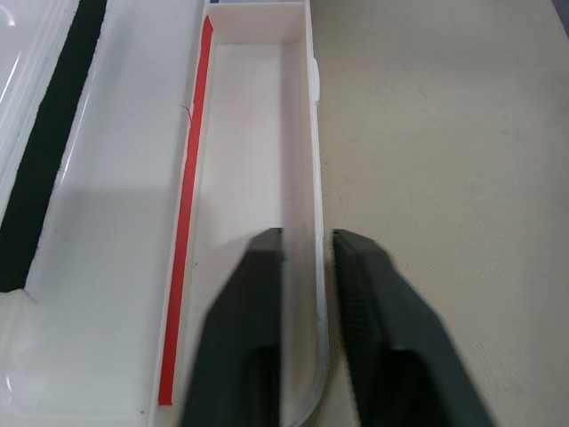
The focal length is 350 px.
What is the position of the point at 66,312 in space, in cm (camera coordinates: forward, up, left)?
(10.0, -2.8, 6.2)

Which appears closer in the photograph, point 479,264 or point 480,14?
point 479,264

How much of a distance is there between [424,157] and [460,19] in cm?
7.7

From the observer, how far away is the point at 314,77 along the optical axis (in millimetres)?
133

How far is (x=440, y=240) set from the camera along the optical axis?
0.11m

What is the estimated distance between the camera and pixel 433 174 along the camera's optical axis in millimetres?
119

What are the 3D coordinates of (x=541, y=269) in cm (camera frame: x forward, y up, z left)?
(10.6, -1.6, -7.9)

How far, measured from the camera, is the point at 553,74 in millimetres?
138

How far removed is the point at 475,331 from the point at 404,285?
0.04 m

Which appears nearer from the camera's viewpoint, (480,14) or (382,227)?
(382,227)

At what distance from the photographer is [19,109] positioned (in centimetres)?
10.4

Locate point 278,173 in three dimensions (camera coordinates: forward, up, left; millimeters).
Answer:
(123, 14, 2)

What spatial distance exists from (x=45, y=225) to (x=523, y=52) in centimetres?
19.1

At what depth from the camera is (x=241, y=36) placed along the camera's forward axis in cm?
14.3

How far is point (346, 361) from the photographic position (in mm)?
91

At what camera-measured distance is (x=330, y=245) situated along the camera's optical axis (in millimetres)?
114

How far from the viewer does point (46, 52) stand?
113 millimetres

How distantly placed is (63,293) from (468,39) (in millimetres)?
177

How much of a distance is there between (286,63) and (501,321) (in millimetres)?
119

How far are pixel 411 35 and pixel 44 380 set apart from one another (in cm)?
17.6
